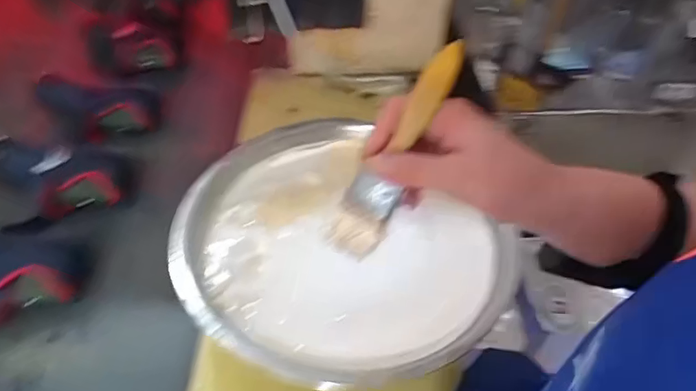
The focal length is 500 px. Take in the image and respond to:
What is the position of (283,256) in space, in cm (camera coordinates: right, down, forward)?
(-6.8, 6.4, 52.3)

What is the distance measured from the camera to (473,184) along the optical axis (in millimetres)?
328

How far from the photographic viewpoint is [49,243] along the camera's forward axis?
615mm

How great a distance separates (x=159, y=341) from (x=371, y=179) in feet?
1.240

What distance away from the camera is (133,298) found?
0.599 metres

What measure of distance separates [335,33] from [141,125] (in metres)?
0.352

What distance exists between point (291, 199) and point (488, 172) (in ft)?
1.005

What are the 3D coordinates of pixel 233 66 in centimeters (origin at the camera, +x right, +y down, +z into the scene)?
(-26.7, -30.4, 116.5)

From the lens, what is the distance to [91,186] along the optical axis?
67.9cm

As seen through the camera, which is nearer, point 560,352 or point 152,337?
point 152,337

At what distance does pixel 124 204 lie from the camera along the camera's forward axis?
2.288 ft

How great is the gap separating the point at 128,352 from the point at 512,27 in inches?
39.34

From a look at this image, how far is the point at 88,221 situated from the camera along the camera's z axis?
0.660 meters

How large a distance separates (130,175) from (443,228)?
1.600ft

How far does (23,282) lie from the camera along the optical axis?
1.849ft

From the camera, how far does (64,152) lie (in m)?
0.702

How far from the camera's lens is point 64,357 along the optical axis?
0.541 m

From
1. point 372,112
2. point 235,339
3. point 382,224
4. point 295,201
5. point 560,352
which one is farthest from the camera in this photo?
point 560,352

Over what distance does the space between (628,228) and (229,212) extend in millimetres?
394

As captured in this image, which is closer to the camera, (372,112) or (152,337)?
(152,337)

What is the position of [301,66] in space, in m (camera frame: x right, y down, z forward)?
(-0.082, -0.233, 0.889)

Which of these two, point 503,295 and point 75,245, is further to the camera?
point 75,245

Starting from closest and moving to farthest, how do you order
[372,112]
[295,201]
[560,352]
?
[295,201], [372,112], [560,352]
